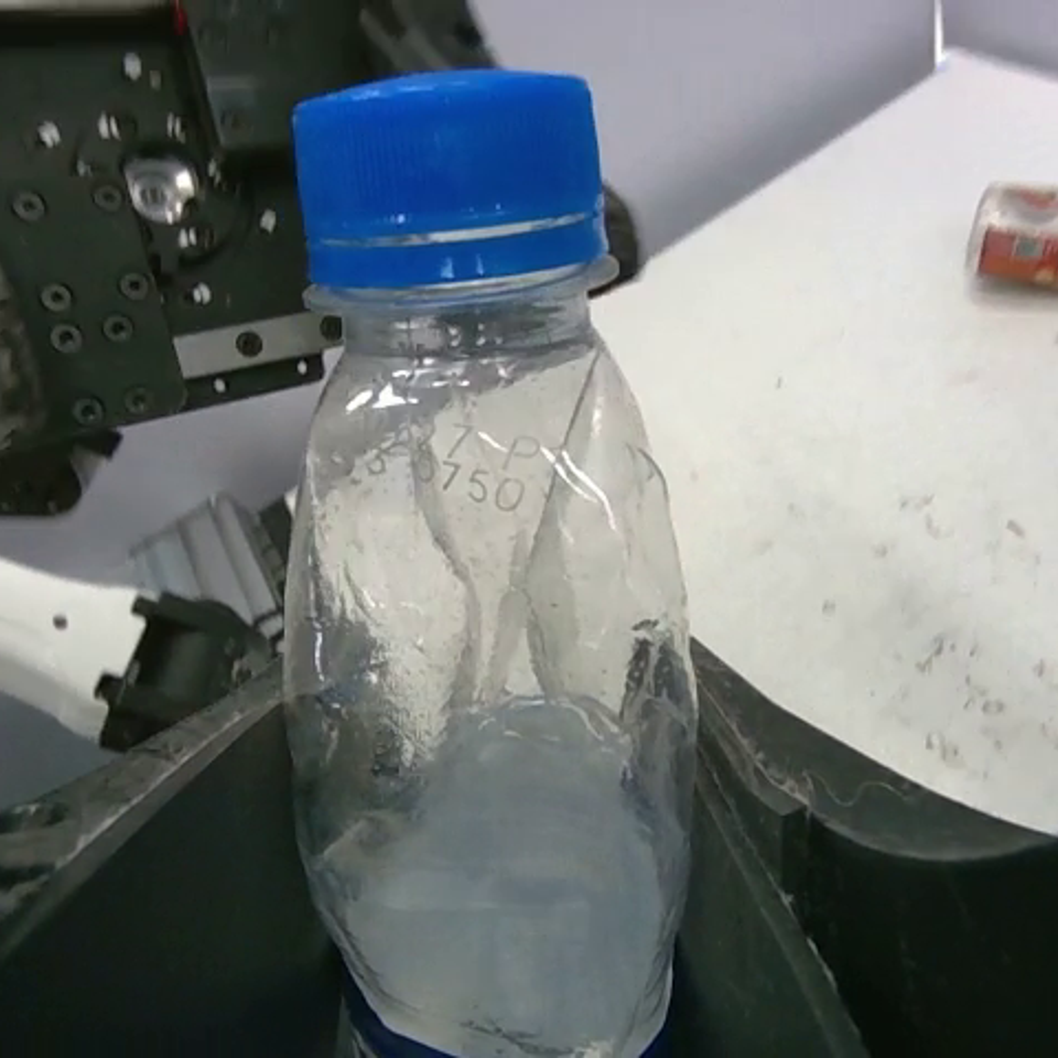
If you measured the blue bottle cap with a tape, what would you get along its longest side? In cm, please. I make the blue bottle cap about 2.8 cm.
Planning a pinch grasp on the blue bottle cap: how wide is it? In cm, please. Roughly 1.7 cm.
